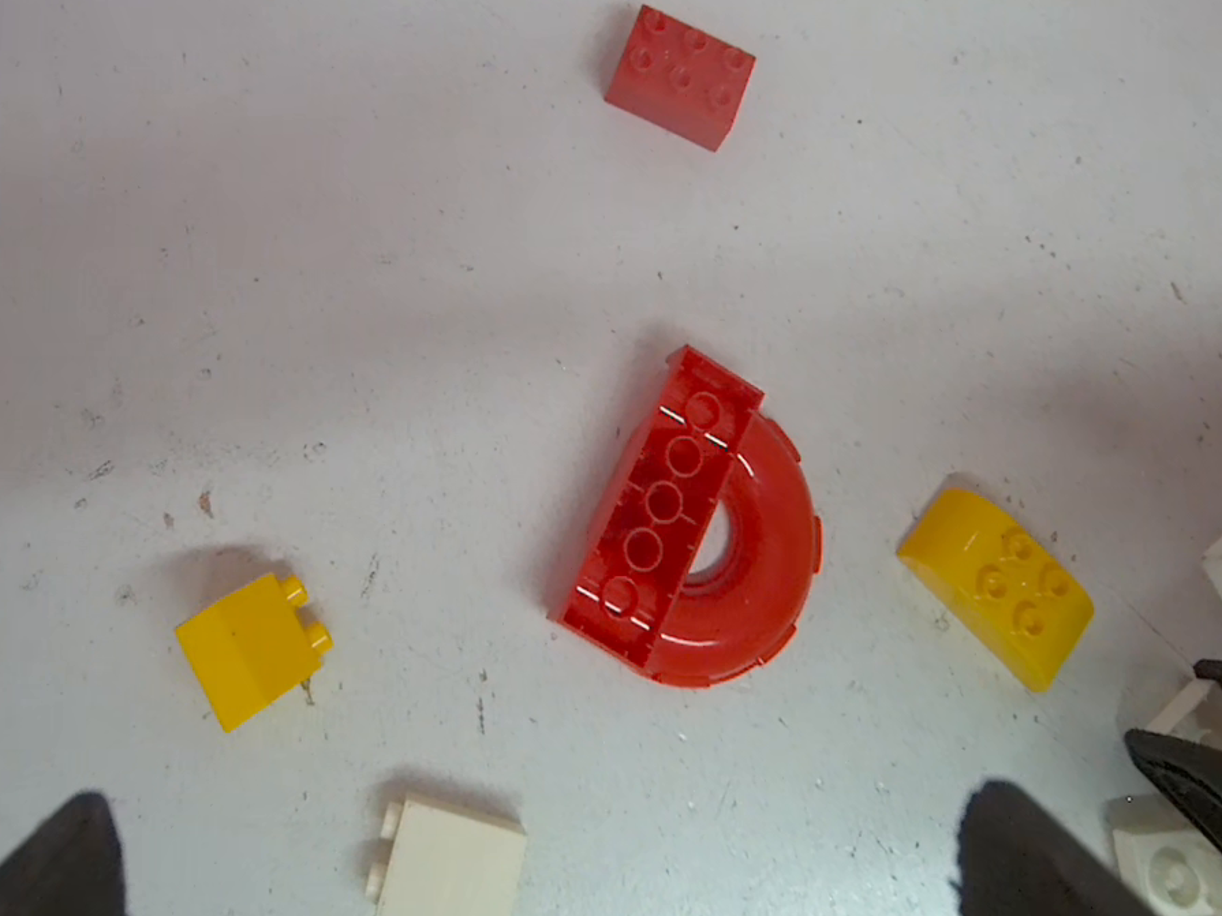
If the photo is rotated 90 degrees clockwise, which ends up farther left: the yellow lego at (974, 559) or the white lego at (445, 882)?
the white lego
Counting sideways only, which of the white lego at (445, 882) or the yellow lego at (974, 559) sits farther from the left side of the frame?
the yellow lego
If I exchange the positions of the white lego at (445, 882) and the yellow lego at (974, 559), which way does the yellow lego at (974, 559) travel in this photo, left or right?
left
